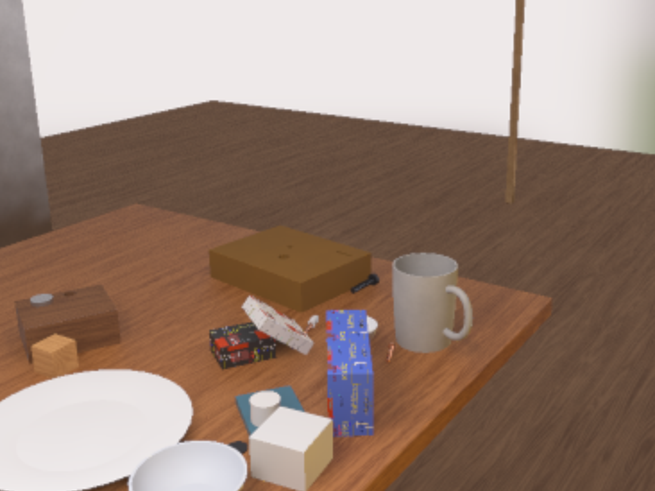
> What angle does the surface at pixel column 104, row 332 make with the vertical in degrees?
0
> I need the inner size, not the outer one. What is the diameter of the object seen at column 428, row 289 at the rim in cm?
8
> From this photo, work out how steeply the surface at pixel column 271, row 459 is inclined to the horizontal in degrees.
90
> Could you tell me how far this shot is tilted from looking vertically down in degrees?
70
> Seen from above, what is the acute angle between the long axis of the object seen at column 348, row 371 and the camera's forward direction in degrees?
0
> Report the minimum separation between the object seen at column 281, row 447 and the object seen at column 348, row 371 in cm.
3
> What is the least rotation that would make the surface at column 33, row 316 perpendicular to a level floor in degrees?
89
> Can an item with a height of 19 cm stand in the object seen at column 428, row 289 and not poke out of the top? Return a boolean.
False
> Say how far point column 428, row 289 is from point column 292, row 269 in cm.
26
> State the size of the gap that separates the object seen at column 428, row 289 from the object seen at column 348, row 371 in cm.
6
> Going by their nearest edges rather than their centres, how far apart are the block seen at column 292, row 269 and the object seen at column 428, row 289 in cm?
14
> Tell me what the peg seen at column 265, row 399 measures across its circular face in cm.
3
